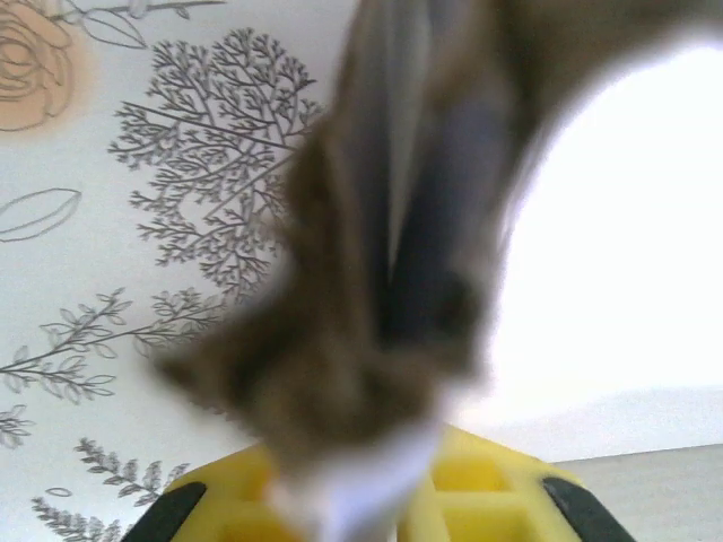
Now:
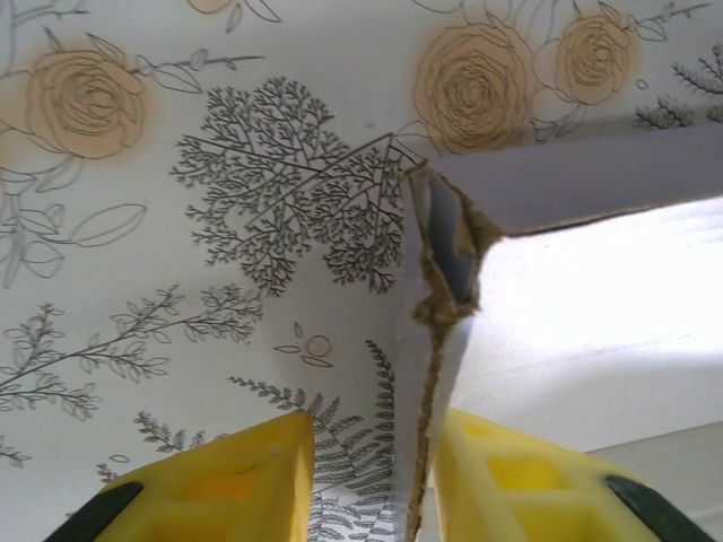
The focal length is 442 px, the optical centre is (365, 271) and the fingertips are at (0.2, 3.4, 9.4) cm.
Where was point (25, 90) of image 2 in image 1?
out of view
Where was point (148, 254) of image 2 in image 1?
[85, 251]
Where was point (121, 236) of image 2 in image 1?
[49, 228]
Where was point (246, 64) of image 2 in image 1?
[202, 12]
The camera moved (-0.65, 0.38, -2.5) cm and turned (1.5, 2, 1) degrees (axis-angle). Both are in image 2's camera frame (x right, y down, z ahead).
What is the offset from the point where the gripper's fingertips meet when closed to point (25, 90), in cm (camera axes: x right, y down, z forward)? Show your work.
In image 1: out of view, so can't triangulate
Depth ≈ 10.7 cm
Right of the camera = (x - centre x) * depth / focal length = (25 - 365) * 10.7 / 442 = -8.2 cm
Down from the camera = (y - centre y) * depth / focal length = (90 - 271) * 10.7 / 442 = -4.4 cm
From the fingertips = (right, down, depth) - fingertips = (-8.2, -4.4, 10.7) - (0.2, 3.4, 9.4) = (-8.4, -7.8, 1.3) cm
Would the fingertips close on that exact spot? no
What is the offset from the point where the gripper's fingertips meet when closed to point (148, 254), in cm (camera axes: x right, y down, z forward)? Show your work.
In image 1: (85, 251)
Lens distortion: small
Corrected for the turn = (85, 251) rotated by (-1.5, -2, -1) degrees = (63, 267)
Shift in x = 63 - 148 = -85 px
Pixels from centre = 63 - 365 = -302 px
Depth = (focal length * move right - pixels from centre * move ahead) / shift = (442 * (-0.65) - (-302) * (-2.5)) / (-85) = (-287.3 - 755) / (-85) = -1042.3 / (-85) = 12.3 cm
Right of the camera = (x - centre x) * depth / focal length = (148 - 365) * 12.3 / 442 = -6.0 cm
Down from the camera = (y - centre y) * depth / focal length = (254 - 271) * 12.3 / 442 = -0.5 cm
From the fingertips = (right, down, depth) - fingertips = (-6.0, -0.5, 12.3) - (0.2, 3.4, 9.4) = (-6.2, -3.9, 2.9) cm
Would the fingertips close on that exact spot? no
